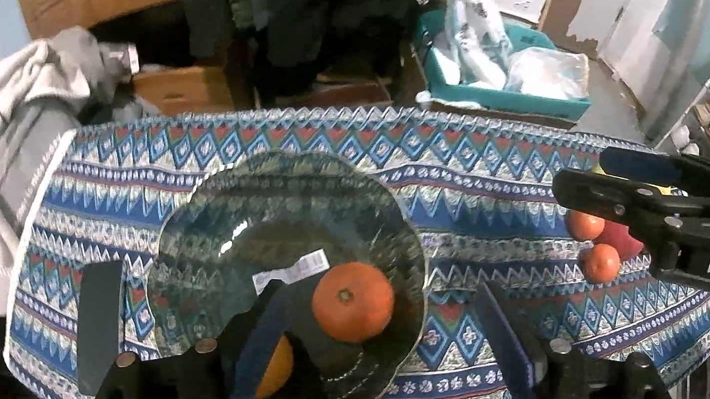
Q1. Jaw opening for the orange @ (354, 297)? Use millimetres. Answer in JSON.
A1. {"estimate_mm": 60}

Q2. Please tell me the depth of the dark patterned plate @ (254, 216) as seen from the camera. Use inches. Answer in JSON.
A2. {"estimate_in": 11.6}

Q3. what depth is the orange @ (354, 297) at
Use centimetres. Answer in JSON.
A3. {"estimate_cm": 21.7}

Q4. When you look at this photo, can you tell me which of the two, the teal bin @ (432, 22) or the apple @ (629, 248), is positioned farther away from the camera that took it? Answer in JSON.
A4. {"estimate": "teal bin"}

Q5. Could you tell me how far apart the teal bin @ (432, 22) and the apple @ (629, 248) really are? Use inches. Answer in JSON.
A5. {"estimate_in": 21.0}

